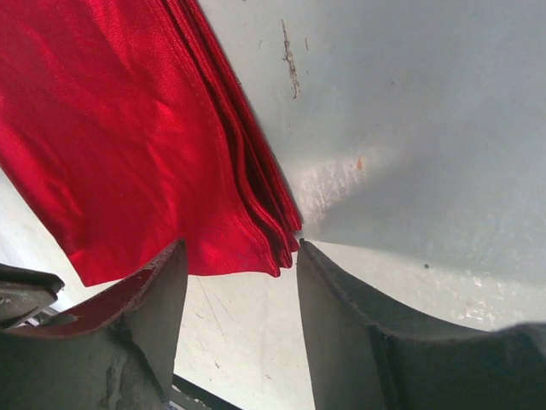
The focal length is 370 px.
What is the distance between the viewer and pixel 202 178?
173 millimetres

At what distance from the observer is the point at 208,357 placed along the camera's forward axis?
11.64 inches

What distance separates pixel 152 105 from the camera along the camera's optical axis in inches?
6.41

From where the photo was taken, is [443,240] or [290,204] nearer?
[443,240]

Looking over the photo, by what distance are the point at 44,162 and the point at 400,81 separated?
250 mm

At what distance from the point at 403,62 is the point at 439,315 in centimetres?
9.3

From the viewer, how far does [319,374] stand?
4.11 inches

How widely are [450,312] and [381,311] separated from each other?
7.1 cm

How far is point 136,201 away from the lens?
0.217 m

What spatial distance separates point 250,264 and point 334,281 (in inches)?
3.54

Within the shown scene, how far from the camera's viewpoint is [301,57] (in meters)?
0.116

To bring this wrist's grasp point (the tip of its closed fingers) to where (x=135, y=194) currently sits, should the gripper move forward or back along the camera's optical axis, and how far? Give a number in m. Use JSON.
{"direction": "forward", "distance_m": 0.064}

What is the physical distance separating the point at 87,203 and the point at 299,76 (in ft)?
0.647

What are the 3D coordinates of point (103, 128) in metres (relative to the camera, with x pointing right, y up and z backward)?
(-0.092, 0.042, -0.194)

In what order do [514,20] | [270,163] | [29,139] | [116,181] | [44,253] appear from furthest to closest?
[44,253] > [29,139] > [116,181] > [270,163] > [514,20]

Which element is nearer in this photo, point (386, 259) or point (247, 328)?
point (386, 259)

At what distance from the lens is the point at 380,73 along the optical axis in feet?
0.349

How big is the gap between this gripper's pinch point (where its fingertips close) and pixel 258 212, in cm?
1.9

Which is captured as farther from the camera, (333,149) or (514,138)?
(333,149)

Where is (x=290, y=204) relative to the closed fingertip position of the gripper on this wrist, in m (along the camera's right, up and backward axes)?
(0.020, 0.017, -0.002)

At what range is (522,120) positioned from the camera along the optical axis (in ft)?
0.311

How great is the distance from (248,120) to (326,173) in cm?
3.6

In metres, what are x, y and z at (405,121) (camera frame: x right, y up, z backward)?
(0.038, 0.024, -0.110)

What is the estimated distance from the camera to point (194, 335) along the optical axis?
28.6cm

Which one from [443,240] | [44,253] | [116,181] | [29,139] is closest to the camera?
[443,240]

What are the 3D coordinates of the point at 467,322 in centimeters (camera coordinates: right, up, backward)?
(7.0, -4.2, -13.7)

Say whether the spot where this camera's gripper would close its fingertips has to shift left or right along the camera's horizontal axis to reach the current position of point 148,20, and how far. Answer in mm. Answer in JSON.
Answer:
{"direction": "left", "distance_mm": 35}
